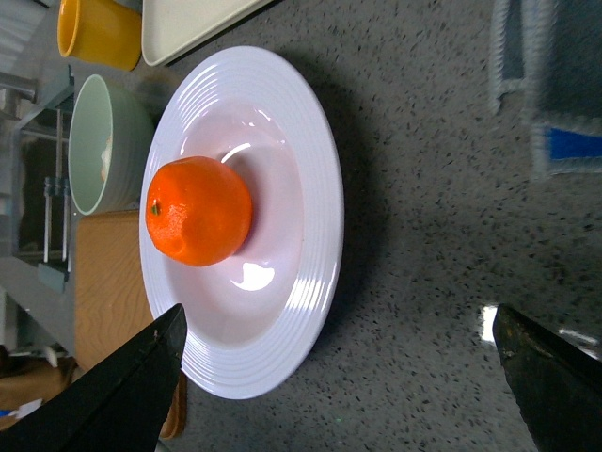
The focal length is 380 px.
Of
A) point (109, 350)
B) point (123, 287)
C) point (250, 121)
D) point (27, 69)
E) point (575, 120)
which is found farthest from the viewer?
point (27, 69)

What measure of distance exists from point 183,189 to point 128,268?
0.680 feet

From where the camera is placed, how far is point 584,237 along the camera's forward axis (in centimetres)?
13.4

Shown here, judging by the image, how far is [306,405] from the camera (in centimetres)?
23.2

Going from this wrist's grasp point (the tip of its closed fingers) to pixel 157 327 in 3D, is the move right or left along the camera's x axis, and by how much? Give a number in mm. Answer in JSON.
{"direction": "left", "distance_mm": 42}

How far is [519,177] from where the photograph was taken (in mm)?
149

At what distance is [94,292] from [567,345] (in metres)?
0.505

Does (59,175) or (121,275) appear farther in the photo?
(59,175)

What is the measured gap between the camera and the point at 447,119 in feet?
0.560

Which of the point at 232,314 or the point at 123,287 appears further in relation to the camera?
the point at 123,287

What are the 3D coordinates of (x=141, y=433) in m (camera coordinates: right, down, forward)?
(-0.034, 0.043, 0.079)

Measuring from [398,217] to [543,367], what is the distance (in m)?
0.113

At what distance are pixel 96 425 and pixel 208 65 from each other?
9.42 inches

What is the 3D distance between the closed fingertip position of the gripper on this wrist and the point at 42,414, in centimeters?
6.4

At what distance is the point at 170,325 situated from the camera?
3.54 inches

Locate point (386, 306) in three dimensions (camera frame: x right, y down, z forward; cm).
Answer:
(4.4, 3.9, 19.4)

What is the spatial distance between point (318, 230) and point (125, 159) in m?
0.229

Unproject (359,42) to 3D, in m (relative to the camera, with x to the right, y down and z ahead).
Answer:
(0.032, -0.104, 0.207)

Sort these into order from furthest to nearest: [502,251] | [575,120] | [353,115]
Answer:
[353,115]
[502,251]
[575,120]

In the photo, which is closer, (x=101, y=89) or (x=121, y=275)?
(x=101, y=89)

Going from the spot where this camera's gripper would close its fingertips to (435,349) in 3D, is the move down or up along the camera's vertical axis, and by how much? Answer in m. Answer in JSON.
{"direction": "down", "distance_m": 0.033}

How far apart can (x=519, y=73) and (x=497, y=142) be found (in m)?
0.027

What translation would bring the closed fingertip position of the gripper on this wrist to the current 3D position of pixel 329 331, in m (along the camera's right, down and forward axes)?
(0.009, 0.037, 0.120)

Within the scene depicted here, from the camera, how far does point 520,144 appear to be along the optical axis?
14.9 cm

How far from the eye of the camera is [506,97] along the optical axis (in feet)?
0.499

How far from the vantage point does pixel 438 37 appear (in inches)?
6.83

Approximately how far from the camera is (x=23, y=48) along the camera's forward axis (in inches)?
37.11
